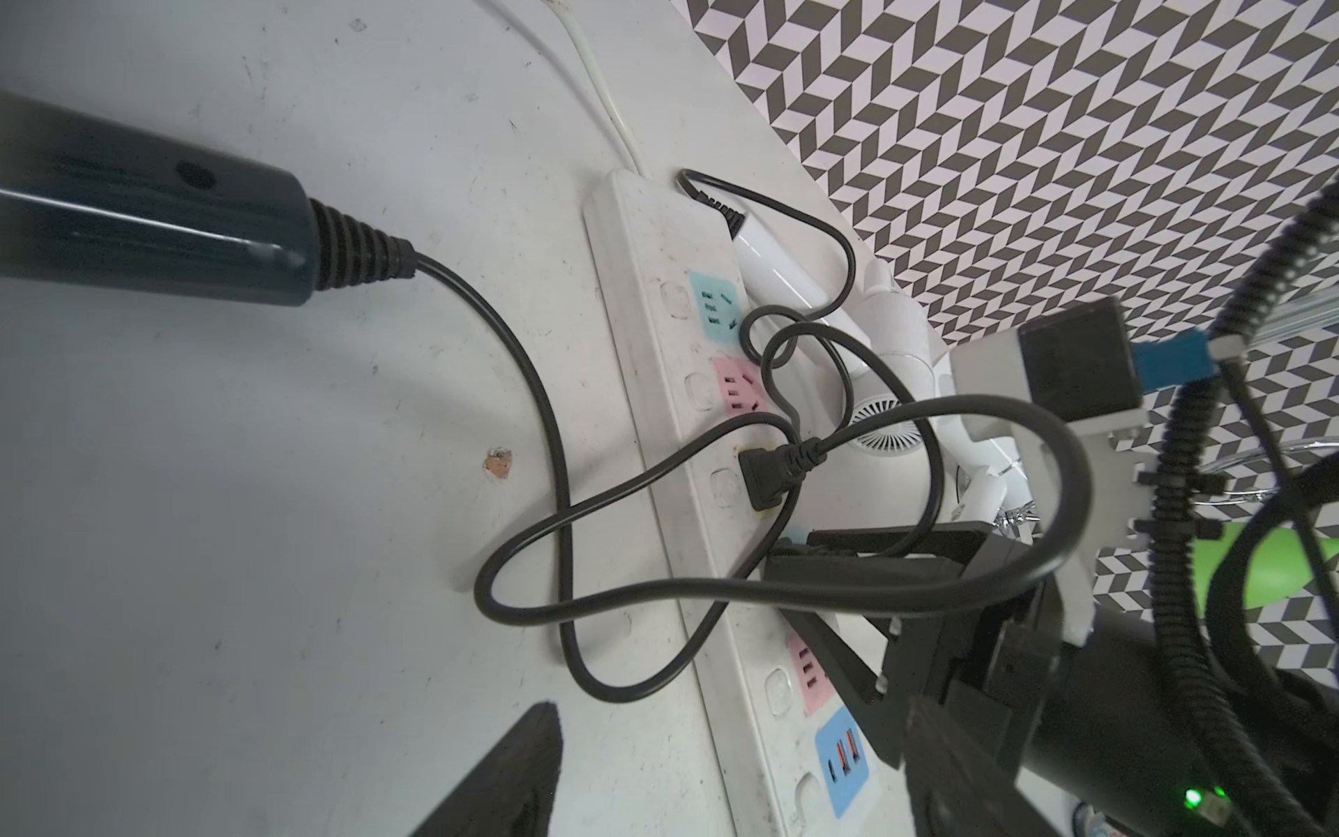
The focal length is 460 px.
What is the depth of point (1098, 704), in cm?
13.4
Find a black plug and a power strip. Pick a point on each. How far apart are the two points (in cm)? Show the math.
Black plug: at (774, 469), depth ≈ 21.5 cm
Power strip: at (671, 286), depth ≈ 23.2 cm
Gap across the image ≈ 9.7 cm
Depth gap = 23.2 − 21.5 = 1.7 cm
Total distance = √(gap across the image² + depth gap²) = √(9.7² + 1.7²) = 9.8 cm
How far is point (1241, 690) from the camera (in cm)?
12.5
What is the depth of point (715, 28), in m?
0.385
